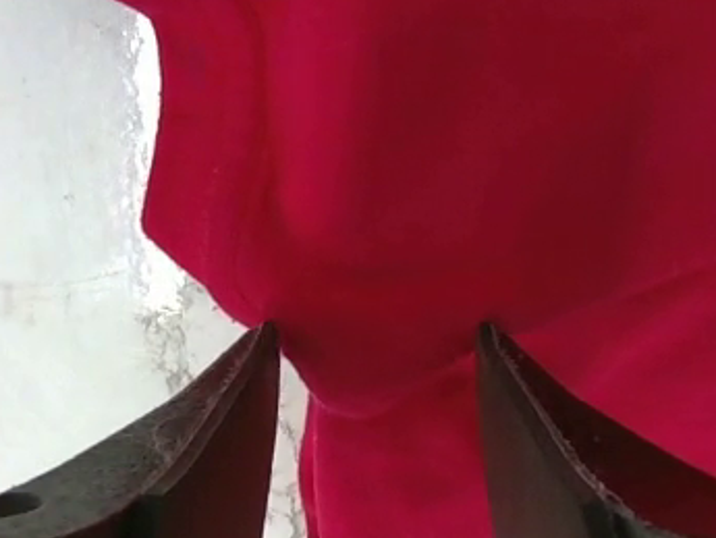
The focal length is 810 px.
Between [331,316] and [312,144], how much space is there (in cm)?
3.2

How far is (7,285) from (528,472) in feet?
0.432

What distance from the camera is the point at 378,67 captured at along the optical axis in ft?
0.426

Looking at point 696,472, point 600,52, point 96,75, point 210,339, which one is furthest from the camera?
point 210,339

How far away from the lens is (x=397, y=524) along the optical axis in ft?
0.553

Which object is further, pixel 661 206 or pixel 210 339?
pixel 210 339

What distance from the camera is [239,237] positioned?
151mm

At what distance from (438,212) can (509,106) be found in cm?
2.2

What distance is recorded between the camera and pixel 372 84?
0.430 ft

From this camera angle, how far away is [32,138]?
0.544ft

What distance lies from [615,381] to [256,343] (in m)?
0.069

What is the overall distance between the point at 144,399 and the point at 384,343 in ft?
0.231

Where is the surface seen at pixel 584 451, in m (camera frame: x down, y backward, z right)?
(0.020, -0.089, 0.025)

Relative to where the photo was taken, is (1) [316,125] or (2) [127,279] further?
(2) [127,279]

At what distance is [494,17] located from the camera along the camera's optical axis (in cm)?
12.7

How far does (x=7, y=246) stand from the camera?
0.177 meters

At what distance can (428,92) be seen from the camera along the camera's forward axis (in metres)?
0.132

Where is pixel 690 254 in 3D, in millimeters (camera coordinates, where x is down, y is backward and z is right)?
(-3, -139, 58)

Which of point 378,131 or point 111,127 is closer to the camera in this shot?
point 378,131

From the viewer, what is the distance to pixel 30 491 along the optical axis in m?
0.081

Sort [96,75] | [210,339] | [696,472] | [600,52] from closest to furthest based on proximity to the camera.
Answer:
[696,472] < [600,52] < [96,75] < [210,339]

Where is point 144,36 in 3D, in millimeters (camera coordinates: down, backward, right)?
(-45, -155, -41)
